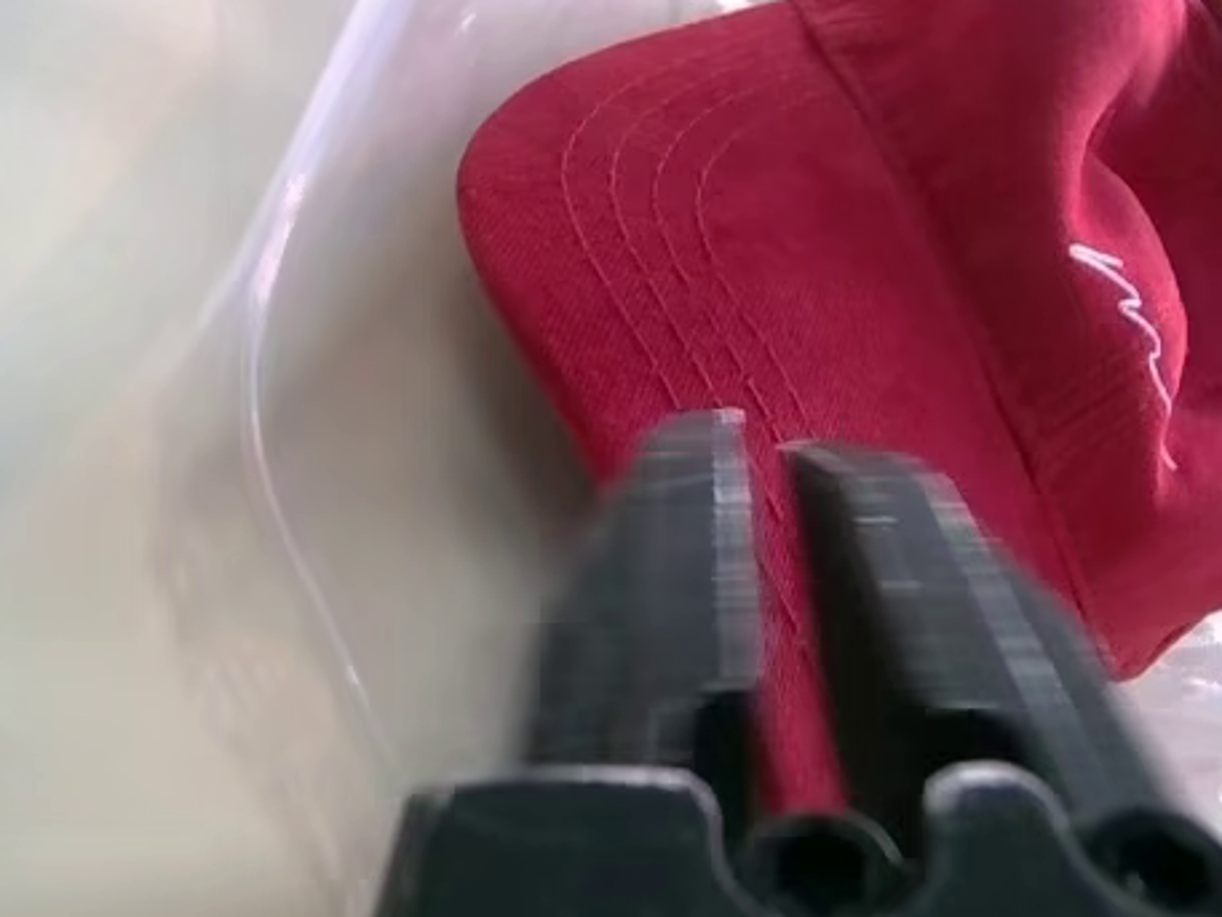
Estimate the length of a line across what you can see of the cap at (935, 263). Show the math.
Actual size: about 14.9 cm
Edge pixels: (785, 0), (1156, 650)
Apparent size = sqrt((1156 - 785)^2 + (650 - 0)^2) = 748 px
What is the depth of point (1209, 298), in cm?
22.3
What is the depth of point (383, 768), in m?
0.130
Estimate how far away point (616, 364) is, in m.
0.161
